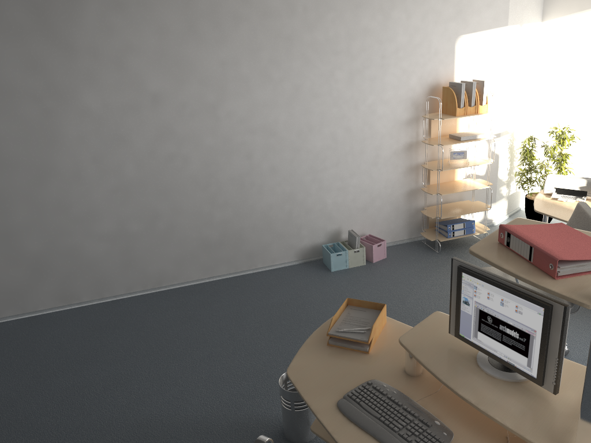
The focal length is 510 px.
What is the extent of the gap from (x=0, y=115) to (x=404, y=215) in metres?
3.88

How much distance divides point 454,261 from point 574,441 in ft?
2.54

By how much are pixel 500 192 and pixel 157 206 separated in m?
3.78

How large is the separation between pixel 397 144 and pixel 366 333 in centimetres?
301

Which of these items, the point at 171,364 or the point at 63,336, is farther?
the point at 63,336

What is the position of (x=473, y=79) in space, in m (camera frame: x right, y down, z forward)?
(1.75, -1.39, 5.03)

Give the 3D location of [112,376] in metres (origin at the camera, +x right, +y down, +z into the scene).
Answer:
(-1.33, 1.13, 3.73)

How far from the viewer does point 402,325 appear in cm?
277

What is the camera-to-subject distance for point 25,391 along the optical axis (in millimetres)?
3638

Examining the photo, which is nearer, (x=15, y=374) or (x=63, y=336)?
(x=15, y=374)

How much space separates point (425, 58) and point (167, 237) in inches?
119

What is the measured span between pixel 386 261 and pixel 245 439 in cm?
262

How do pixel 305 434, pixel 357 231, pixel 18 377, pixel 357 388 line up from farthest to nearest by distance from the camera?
1. pixel 357 231
2. pixel 18 377
3. pixel 305 434
4. pixel 357 388

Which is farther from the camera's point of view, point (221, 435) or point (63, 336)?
point (63, 336)

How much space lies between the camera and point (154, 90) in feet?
14.3

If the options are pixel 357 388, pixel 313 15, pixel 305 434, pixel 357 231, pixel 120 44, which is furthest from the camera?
pixel 357 231

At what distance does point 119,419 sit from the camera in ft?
10.8

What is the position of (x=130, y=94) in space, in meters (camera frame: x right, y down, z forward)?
(-1.39, -1.07, 4.33)

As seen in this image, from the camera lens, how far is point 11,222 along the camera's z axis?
4.38m

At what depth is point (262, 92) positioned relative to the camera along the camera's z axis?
4.64m

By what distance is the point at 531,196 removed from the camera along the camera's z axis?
5582 millimetres

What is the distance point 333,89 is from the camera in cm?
482

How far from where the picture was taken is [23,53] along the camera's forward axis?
401 cm
